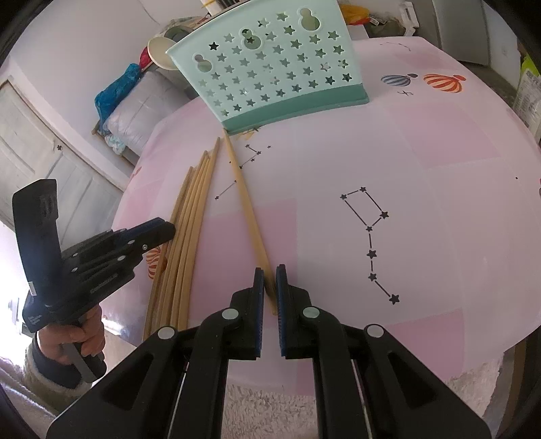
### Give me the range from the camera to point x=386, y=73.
Its depth is about 0.198 meters.

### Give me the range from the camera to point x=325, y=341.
Its depth is about 0.061 meters.

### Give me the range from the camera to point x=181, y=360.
Its depth is about 0.061 meters.

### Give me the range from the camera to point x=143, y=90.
Its depth is about 0.786 meters.

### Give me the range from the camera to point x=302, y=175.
Its depth is about 0.168 meters.

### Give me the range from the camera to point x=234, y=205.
Its depth is about 0.184 meters.

